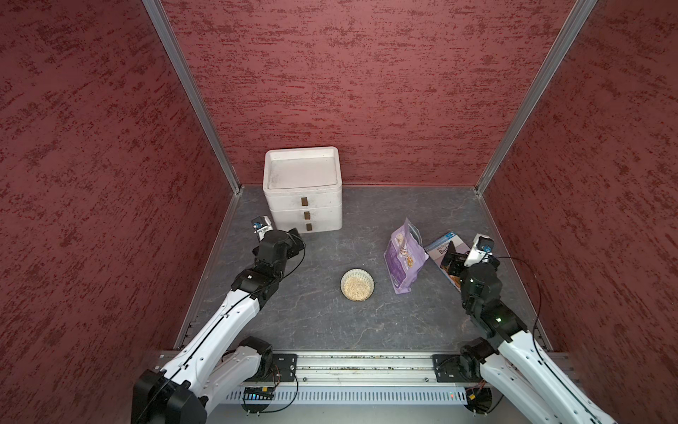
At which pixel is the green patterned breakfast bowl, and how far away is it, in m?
(357, 284), 0.867 m
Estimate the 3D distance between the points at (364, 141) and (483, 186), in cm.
63.9
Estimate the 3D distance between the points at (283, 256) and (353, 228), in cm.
49.2
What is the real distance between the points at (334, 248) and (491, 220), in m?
0.742
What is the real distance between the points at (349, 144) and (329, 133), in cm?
9.9
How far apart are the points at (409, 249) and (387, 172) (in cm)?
49.8
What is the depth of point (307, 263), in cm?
97.3
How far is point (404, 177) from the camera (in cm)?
123.1
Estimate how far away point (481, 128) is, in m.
1.023
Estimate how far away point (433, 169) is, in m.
1.189
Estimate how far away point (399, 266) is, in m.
0.852
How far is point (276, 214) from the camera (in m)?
0.954
